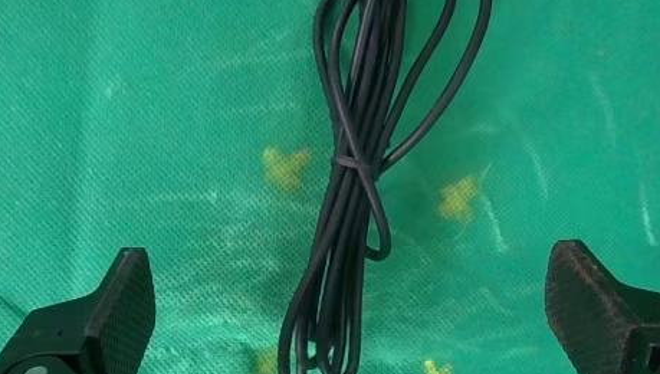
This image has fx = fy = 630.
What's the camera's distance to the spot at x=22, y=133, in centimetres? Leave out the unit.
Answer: 16.3
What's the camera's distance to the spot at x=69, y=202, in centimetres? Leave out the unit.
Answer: 16.7
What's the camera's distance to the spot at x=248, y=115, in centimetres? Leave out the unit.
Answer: 17.8
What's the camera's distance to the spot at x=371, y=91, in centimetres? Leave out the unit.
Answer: 16.7
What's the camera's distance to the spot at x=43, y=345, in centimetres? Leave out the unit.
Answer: 10.4
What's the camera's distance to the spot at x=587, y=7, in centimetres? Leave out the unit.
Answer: 20.4
